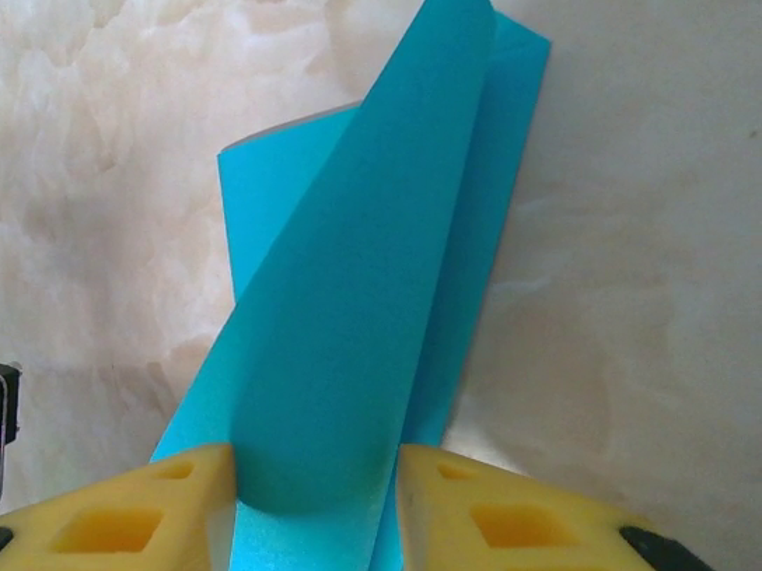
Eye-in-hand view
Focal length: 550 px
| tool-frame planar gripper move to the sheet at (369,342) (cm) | right by 0.8, up by 2.4 |
